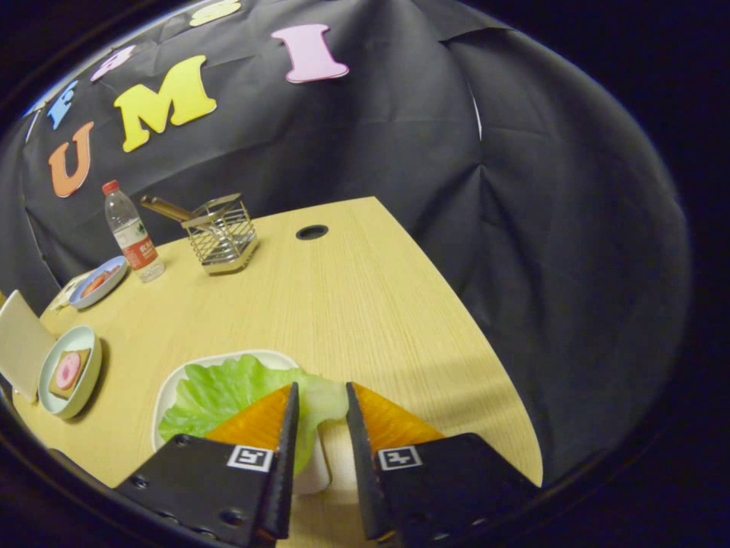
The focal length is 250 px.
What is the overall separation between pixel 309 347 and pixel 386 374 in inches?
2.84

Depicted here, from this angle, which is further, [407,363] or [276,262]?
[276,262]

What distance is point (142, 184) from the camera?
18.57 inches

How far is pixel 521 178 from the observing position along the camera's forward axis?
474 millimetres

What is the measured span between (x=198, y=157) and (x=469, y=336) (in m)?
0.770

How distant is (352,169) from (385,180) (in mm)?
105

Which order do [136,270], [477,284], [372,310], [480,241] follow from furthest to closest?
[477,284] > [480,241] > [136,270] > [372,310]

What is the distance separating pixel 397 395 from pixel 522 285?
631mm

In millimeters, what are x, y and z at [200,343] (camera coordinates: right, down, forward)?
(-174, 87, 210)

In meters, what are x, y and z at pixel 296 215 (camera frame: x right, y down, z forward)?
(-0.145, -0.147, 0.500)

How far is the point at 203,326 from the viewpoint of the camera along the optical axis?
233 mm

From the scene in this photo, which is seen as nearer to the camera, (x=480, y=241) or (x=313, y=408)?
(x=313, y=408)

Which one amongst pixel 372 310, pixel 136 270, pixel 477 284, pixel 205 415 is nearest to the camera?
pixel 205 415

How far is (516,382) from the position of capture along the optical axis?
63.5 centimetres

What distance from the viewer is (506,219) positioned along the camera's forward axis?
1.959 feet

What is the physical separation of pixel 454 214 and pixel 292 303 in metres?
0.661

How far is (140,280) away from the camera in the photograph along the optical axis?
365mm

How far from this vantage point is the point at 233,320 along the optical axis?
0.784ft

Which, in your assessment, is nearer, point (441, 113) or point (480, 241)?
point (441, 113)

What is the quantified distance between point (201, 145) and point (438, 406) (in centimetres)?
79.9

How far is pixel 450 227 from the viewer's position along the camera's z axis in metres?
0.765

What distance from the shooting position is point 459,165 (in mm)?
645

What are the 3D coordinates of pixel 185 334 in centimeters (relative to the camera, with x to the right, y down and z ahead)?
(-20.7, 8.2, 22.3)
